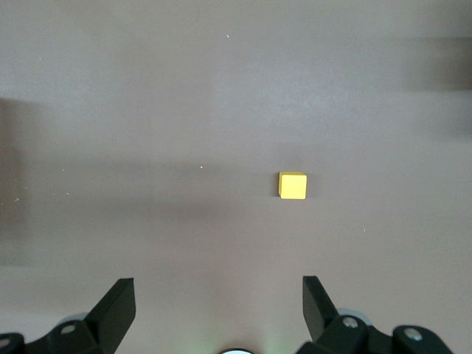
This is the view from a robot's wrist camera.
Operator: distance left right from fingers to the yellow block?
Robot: Right: 126 millimeters.
